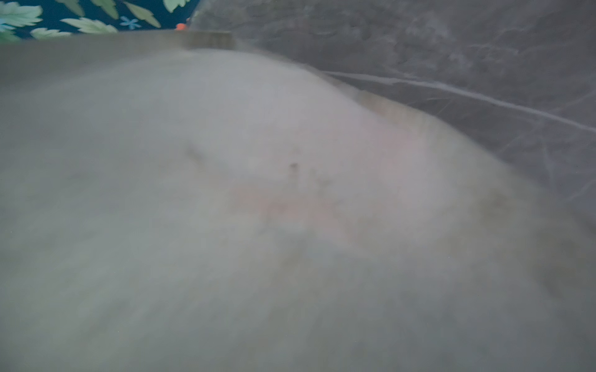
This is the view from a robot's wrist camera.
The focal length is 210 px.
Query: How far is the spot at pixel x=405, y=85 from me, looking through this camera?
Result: 17.6 centimetres.
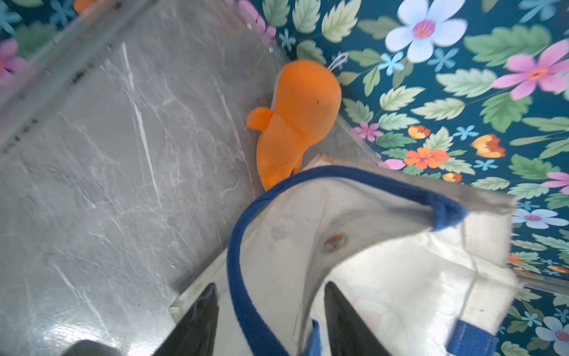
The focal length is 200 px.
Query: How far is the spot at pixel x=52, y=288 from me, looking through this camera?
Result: 21.3 centimetres.
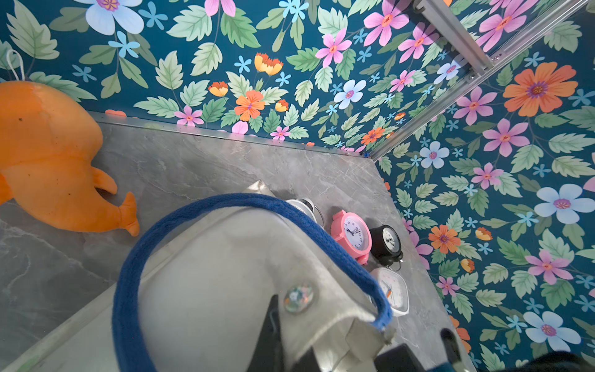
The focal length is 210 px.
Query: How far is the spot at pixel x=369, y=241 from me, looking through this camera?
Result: 54.4 centimetres.
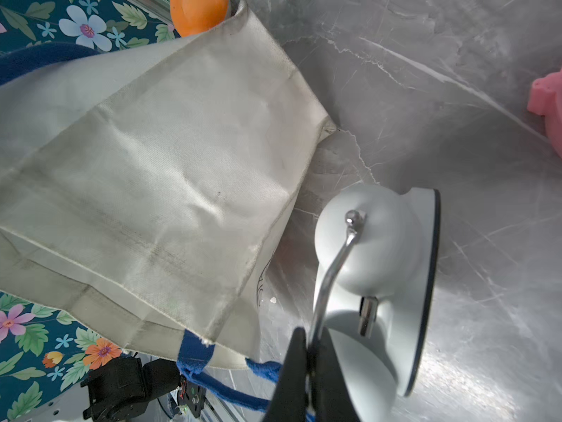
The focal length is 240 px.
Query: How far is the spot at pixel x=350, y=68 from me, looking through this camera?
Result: 28.2 centimetres.
